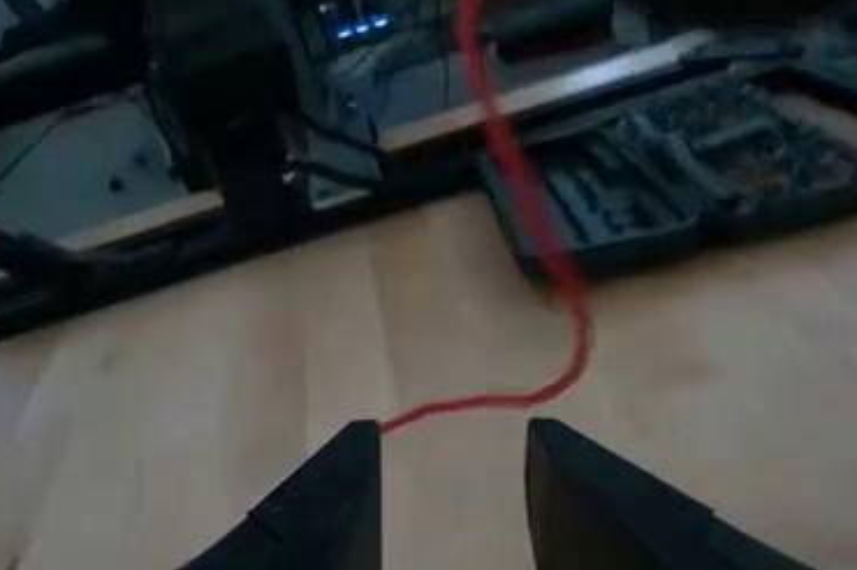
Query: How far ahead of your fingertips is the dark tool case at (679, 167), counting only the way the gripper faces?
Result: 30.8 centimeters
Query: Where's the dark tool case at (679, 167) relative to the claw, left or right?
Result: Right
